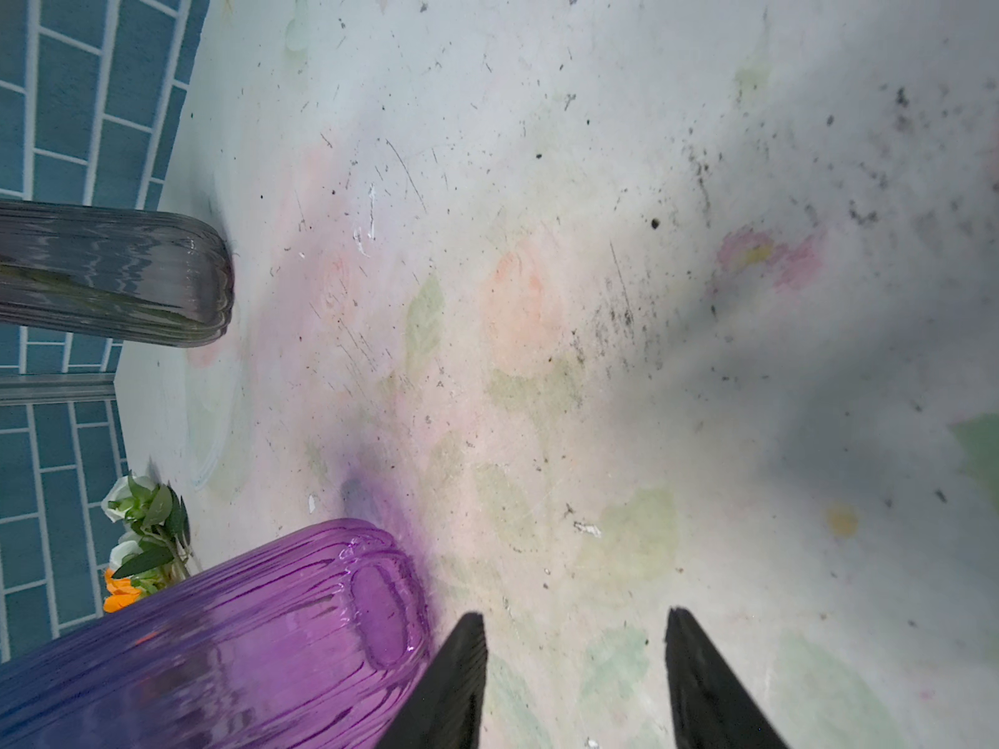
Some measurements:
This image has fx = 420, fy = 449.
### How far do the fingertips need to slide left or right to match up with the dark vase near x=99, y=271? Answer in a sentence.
The left/right gap between the gripper fingers and the dark vase near x=99, y=271 measures 350 mm left.

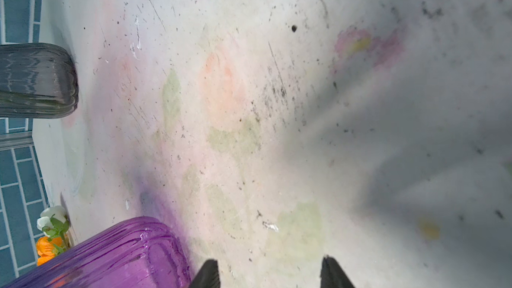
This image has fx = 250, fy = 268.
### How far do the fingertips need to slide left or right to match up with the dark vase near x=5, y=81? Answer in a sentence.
The left/right gap between the gripper fingers and the dark vase near x=5, y=81 measures 346 mm left.

